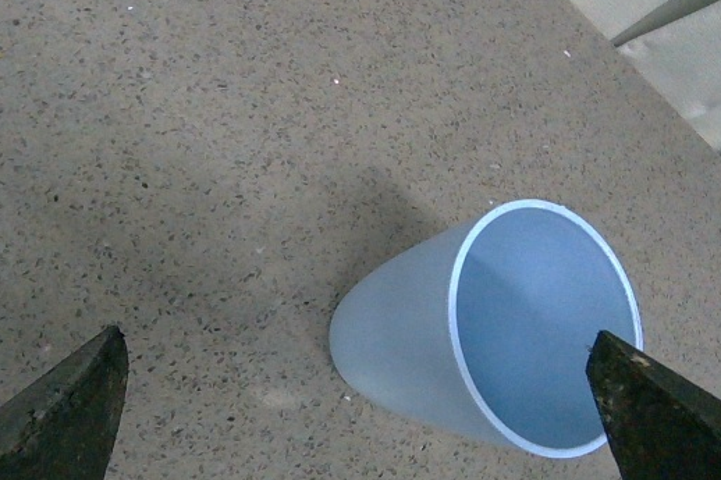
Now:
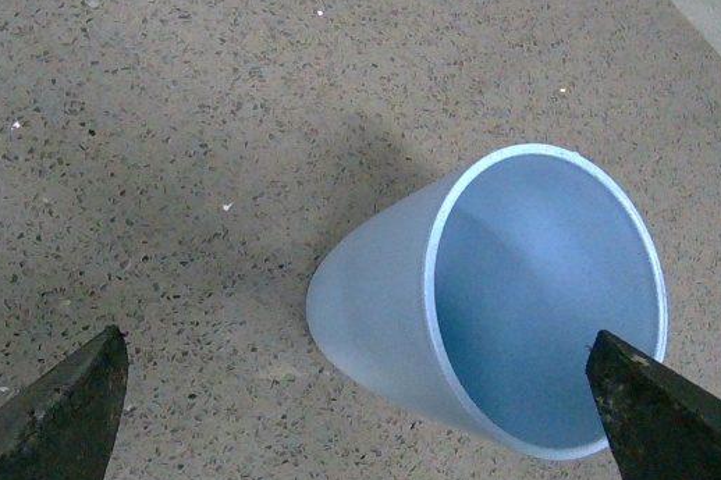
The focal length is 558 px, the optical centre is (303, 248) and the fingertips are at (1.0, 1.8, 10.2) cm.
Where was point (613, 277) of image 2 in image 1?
[597, 311]
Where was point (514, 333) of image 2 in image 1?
[516, 358]
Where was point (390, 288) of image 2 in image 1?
[416, 317]
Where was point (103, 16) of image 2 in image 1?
[154, 85]
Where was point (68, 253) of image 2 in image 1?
[125, 291]
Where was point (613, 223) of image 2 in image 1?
[595, 265]
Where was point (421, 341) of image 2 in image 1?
[445, 359]
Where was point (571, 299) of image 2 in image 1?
[562, 329]
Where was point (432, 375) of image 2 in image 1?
[455, 390]
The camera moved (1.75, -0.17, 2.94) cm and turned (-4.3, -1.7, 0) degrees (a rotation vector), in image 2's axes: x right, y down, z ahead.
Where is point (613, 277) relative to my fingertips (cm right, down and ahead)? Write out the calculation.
In image 1: (597, 311)
Lens distortion: small
With the camera's turn undone = (597, 311) rotated by (4.3, 1.7, 0) degrees = (617, 270)
Parallax in y = 270 - 277 = -7 px, too small to triangulate
Estimated depth ≈ 15.9 cm
Right of the camera = (x - centre x) * depth / focal length = (613 - 303) * 15.9 / 558 = 8.8 cm
Down from the camera = (y - centre y) * depth / focal length = (277 - 248) * 15.9 / 558 = 0.8 cm
Offset = (right, down, depth) - fingertips = (8.8, 0.8, 15.9) - (1.0, 1.8, 10.2) = (7.8, -1.0, 5.7) cm
Between the fingers? no
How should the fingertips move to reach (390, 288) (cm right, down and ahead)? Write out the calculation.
In image 1: (416, 317)
Lens distortion: small
With the camera's turn undone = (416, 317) rotated by (4.3, 1.7, 0) degrees = (433, 275)
Parallax in x = 433 - 390 = 43 px
Pixels from centre = 433 - 303 = 130 px
Depth = (focal length * move right - pixels from centre * move ahead) / parallax = (558 * 1.75 - 130 * 2.94) / 43 = (976.5 - 382.2) / 43 = 594.3 / 43 = 13.8 cm
Right of the camera = (x - centre x) * depth / focal length = (390 - 303) * 13.8 / 558 = 2.2 cm
Down from the camera = (y - centre y) * depth / focal length = (288 - 248) * 13.8 / 558 = 1.0 cm
Offset = (right, down, depth) - fingertips = (2.2, 1.0, 13.8) - (1.0, 1.8, 10.2) = (1.2, -0.8, 3.6) cm
Between the fingers? no
